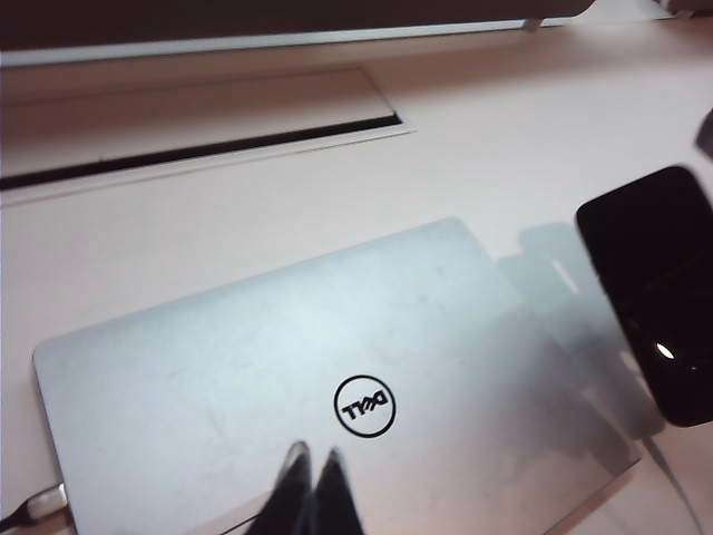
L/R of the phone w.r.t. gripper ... right
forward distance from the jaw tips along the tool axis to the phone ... 246 mm
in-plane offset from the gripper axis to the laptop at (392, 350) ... 25 mm right and 136 mm down
